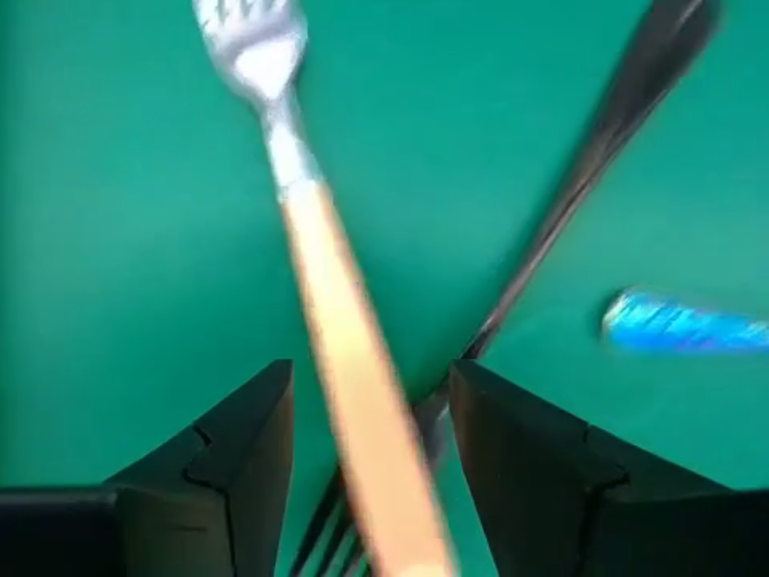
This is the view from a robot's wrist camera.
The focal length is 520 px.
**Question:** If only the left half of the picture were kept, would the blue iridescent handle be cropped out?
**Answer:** yes

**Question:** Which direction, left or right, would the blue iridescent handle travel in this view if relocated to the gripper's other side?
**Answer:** left

